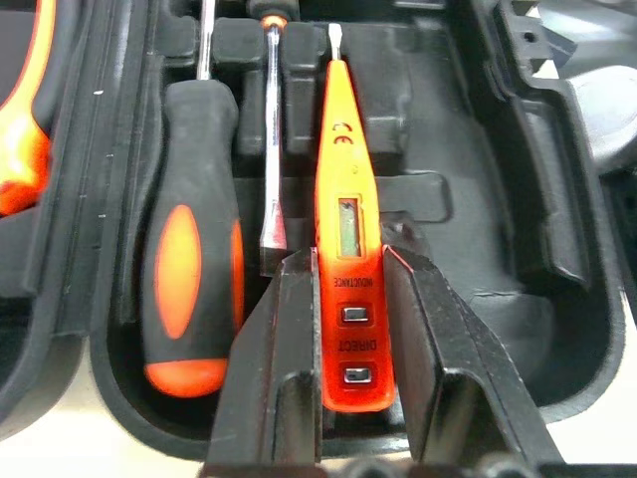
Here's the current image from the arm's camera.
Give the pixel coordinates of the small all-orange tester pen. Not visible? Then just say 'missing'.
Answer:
column 345, row 229
